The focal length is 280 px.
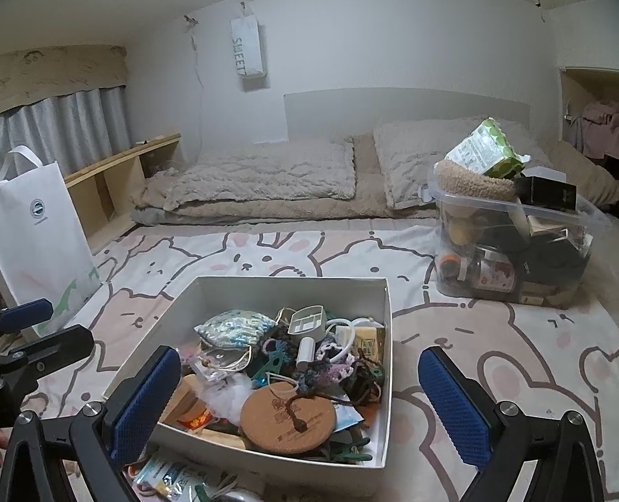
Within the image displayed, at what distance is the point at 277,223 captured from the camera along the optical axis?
2.868 ft

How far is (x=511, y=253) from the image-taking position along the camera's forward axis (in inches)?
16.04

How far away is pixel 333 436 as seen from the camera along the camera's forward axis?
0.897 ft

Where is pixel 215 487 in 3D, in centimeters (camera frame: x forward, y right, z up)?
(21.5, -10.3, -26.0)

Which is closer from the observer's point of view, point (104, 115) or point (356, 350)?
point (356, 350)

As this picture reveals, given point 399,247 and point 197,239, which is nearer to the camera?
point 399,247

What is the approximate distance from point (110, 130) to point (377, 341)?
153.8cm

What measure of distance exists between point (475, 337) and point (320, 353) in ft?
0.887

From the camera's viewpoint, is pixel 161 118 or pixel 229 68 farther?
pixel 161 118

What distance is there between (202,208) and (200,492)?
85.1 centimetres

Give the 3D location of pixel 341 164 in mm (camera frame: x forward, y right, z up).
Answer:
(945, 112, 303)

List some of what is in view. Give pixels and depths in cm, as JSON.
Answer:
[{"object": "packet", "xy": [171, 478], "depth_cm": 21.2}, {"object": "box", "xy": [292, 283], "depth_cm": 41.2}]

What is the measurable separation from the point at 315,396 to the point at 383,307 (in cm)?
17.7

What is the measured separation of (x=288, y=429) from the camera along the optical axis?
0.229m

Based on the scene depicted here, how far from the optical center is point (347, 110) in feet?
3.603

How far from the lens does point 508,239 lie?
0.401m

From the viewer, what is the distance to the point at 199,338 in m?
0.427

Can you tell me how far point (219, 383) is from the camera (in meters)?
0.300
